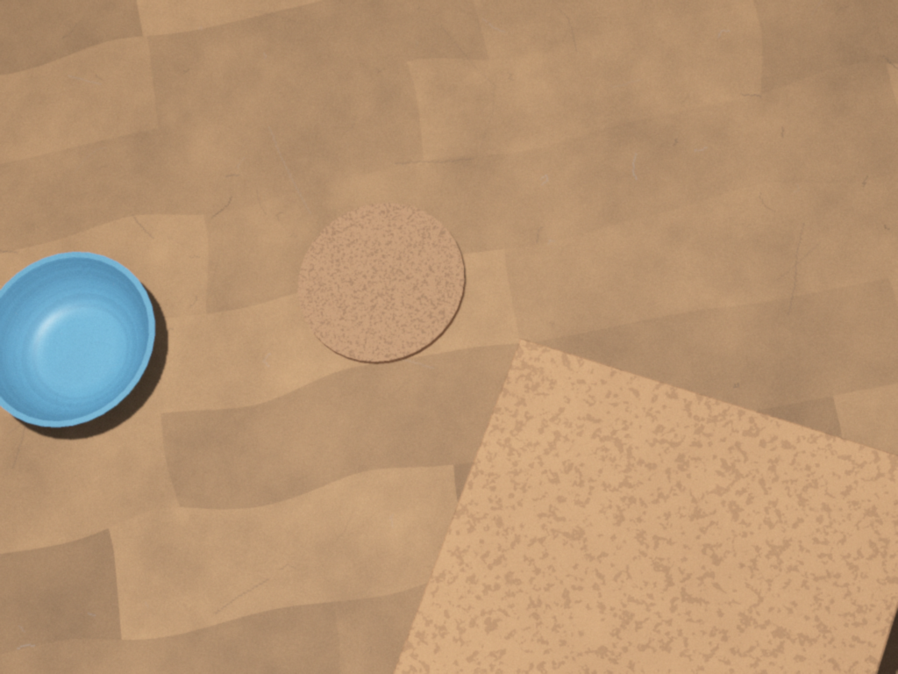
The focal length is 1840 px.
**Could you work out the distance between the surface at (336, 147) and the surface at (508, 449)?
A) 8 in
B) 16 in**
A

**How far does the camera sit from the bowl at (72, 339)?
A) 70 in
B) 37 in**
B

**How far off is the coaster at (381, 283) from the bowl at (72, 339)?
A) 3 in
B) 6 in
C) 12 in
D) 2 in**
B

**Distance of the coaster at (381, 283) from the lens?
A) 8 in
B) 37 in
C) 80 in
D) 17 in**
B

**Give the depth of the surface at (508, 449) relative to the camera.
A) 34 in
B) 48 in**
A

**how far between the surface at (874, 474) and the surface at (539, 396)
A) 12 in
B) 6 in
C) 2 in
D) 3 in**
B

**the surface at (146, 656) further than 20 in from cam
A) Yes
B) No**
A

